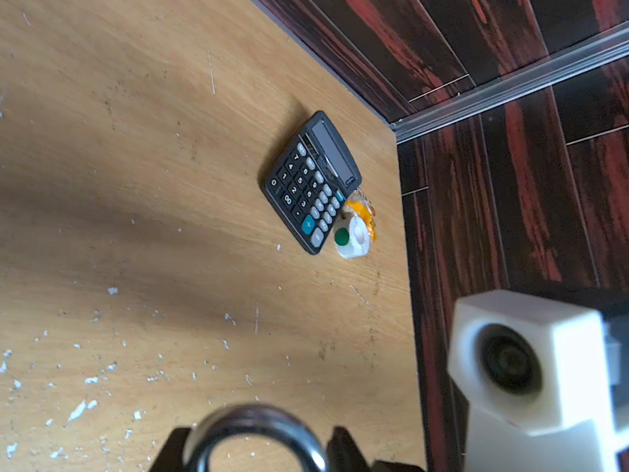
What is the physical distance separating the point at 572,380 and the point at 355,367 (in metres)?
0.443

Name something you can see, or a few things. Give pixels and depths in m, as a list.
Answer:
- lock (254, 414): 0.082 m

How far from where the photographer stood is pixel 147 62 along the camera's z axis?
1.127 ft

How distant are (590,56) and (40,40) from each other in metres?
0.779

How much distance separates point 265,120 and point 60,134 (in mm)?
257

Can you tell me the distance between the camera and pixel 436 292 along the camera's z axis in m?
0.752

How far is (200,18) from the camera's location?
41.4 centimetres

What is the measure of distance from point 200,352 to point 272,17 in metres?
0.444

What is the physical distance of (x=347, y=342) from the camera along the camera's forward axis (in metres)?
0.528

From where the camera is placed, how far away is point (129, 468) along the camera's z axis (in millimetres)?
263

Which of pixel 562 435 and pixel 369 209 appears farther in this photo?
pixel 369 209

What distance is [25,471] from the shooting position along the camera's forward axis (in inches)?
8.31

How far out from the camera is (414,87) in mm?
755

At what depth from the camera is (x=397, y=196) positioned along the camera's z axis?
2.493ft

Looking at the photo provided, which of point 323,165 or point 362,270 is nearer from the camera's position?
point 323,165

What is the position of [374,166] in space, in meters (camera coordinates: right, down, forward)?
(0.104, -0.117, 0.709)

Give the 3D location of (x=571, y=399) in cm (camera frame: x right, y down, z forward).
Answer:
(6.5, 4.0, 11.1)

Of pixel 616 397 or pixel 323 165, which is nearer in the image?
pixel 616 397
